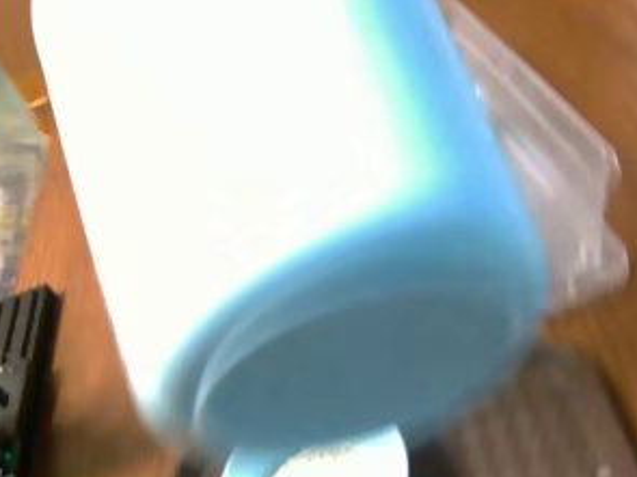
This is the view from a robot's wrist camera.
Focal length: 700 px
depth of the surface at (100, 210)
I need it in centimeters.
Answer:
Around 11.6 cm.
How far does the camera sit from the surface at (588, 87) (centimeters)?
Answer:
Around 68.7 cm.
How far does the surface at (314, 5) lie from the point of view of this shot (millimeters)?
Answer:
Around 104 mm.
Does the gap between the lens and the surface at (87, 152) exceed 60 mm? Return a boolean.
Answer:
True
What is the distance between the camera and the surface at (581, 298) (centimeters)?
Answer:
Around 50.9 cm.
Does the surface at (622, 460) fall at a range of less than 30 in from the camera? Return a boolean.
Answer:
True
